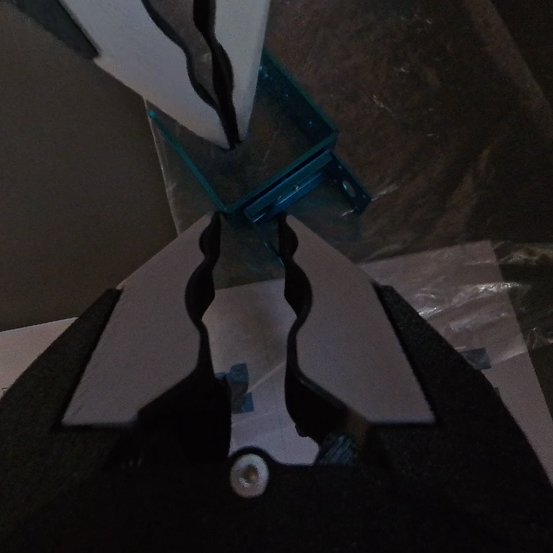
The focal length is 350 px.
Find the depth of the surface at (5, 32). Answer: 17.1 cm
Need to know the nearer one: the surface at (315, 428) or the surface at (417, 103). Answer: the surface at (315, 428)
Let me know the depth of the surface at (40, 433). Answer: 6.0 cm
